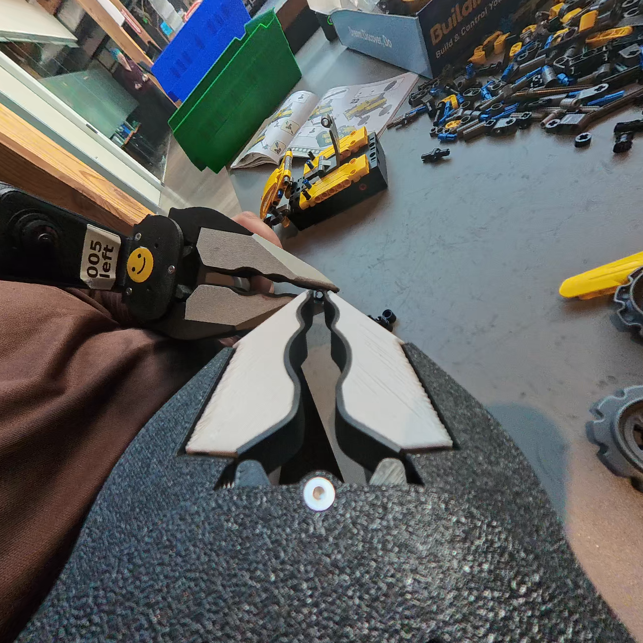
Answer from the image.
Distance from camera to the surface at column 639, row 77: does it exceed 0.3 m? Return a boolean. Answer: false
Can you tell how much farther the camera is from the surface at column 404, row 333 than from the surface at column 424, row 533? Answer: by 0.134 m
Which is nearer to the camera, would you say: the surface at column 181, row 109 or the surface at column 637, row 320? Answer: The surface at column 637, row 320 is in front.
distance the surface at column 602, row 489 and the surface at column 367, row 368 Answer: Around 0.108 m, point to point.
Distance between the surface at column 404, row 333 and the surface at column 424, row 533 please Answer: 0.142 m
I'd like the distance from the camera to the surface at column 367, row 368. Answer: Depth: 0.087 m.
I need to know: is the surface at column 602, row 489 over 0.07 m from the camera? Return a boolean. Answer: true
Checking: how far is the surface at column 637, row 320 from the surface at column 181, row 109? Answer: Around 0.861 m.
